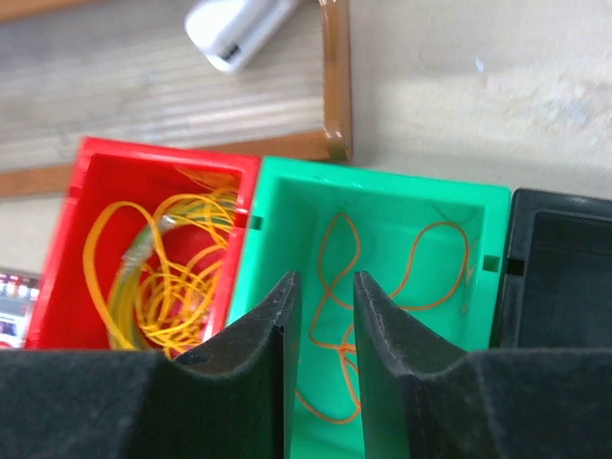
| distance from camera to pixel (249, 355) | 75 mm |
| pixel (565, 440) z-depth | 29 mm |
| pixel (352, 177) distance to camera | 199 mm |
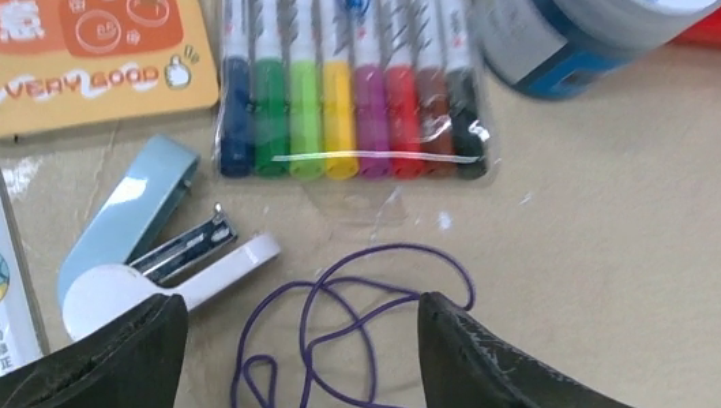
| distance from camera to pixel (500, 292) | 226 mm |
| pixel (643, 45) z-depth | 199 mm |
| pixel (504, 70) distance to camera | 237 mm |
